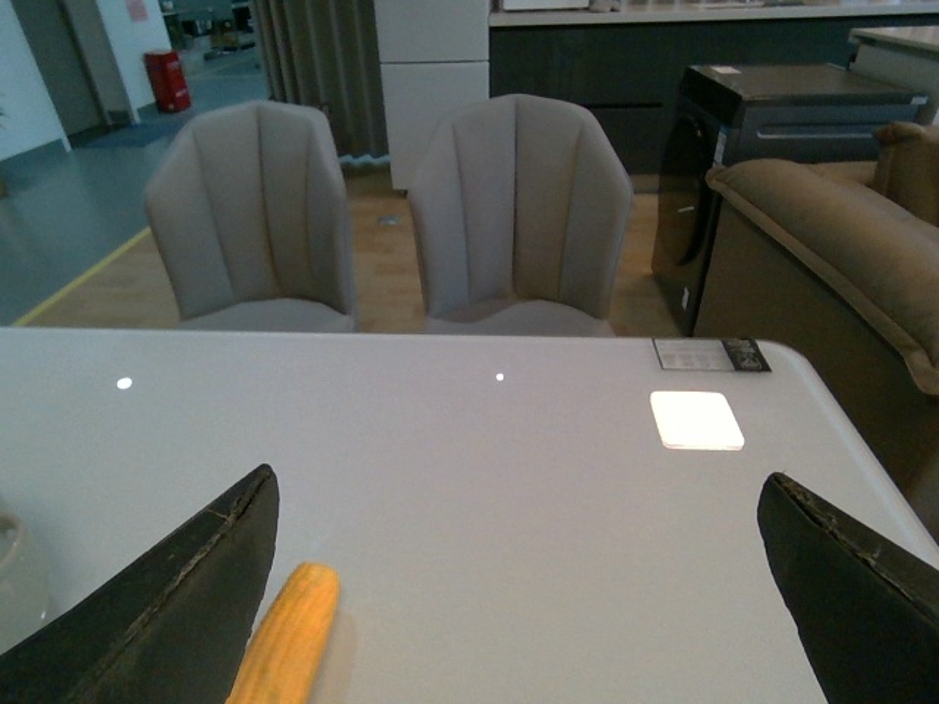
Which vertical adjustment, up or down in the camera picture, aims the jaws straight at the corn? To point straight at the corn, the robot's hand shifts in its camera picture down.
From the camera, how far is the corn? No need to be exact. Relative to the camera, the corn sits at a depth of 14 inches.
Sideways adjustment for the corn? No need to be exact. The off-center distance of the corn from the gripper centerline is 5 inches left.
